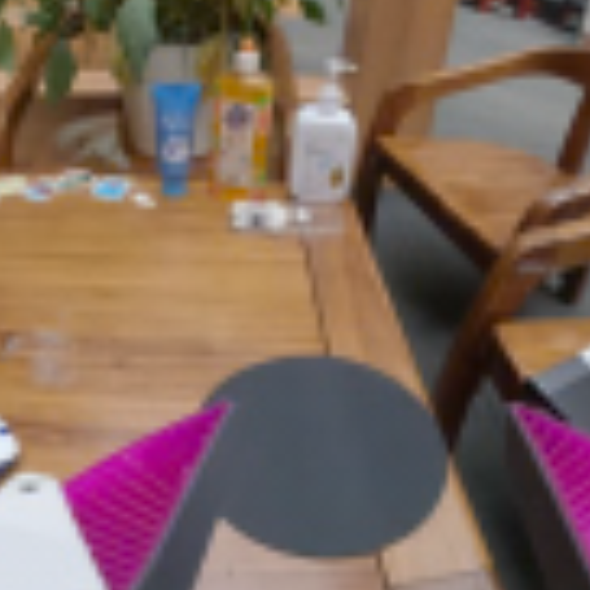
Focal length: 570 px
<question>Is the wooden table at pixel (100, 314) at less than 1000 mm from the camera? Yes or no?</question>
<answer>yes</answer>
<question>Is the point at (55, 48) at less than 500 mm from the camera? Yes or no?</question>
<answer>no</answer>
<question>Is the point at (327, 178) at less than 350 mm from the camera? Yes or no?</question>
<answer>no</answer>
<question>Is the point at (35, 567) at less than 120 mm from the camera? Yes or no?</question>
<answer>yes</answer>
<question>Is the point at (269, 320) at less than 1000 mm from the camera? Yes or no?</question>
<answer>yes</answer>
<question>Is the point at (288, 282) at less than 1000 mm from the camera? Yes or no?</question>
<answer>yes</answer>
